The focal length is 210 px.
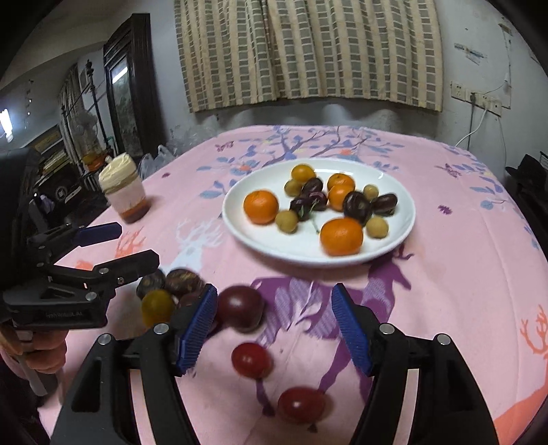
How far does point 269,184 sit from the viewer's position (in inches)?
13.64

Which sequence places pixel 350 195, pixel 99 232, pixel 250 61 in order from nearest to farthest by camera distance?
pixel 99 232 → pixel 350 195 → pixel 250 61

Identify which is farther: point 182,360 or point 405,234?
point 405,234

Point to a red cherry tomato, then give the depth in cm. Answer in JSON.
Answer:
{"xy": [252, 359], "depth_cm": 13.0}

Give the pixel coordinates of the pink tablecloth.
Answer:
[462,239]

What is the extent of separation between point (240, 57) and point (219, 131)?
55.8 centimetres

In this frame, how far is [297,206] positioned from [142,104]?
157.5 centimetres

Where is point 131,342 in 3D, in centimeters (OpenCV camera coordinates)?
(-6.2, 4.7, 6.6)

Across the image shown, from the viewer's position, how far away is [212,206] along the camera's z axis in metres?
0.342

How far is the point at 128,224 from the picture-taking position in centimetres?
34.3

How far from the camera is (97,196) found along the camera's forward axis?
2.262m

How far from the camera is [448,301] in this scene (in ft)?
0.486

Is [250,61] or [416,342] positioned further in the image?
[250,61]

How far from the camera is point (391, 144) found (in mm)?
464

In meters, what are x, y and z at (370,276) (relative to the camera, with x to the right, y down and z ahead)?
(0.096, 0.043, 0.195)

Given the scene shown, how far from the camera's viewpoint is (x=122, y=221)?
13.88 inches

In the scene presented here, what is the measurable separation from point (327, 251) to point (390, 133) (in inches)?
21.55

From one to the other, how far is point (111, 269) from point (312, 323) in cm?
16.2

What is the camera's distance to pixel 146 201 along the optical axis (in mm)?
364

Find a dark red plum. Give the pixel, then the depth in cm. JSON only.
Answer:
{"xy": [240, 308], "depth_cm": 15.7}
